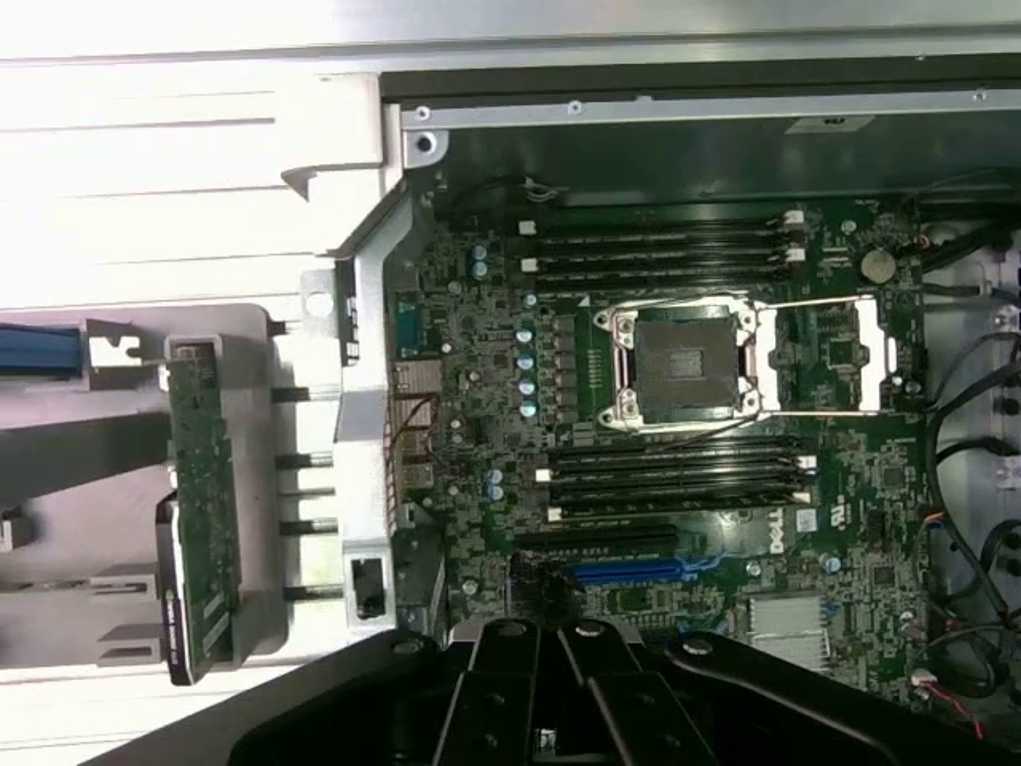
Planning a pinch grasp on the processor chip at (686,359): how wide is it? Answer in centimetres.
5.9 centimeters
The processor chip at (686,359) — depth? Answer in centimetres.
35.6 centimeters
